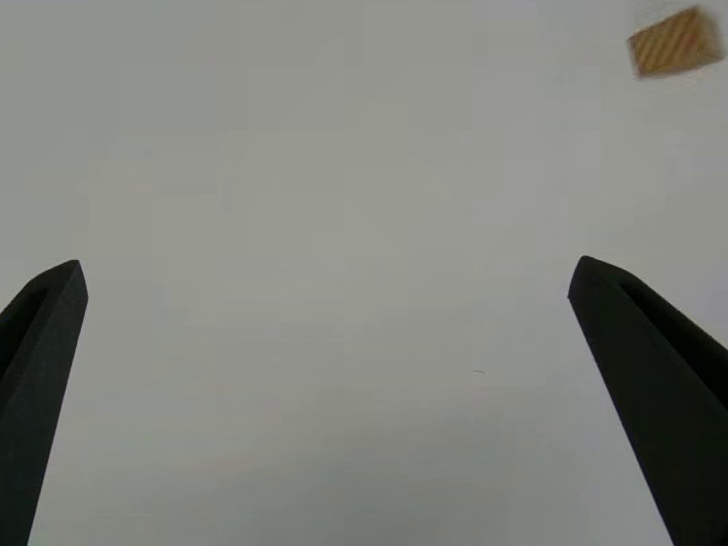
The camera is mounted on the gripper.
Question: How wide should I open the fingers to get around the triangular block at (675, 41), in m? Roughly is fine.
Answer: The triangular block at (675, 41): about 0.03m.

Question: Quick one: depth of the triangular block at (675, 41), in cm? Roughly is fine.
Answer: Estimated at 35cm.

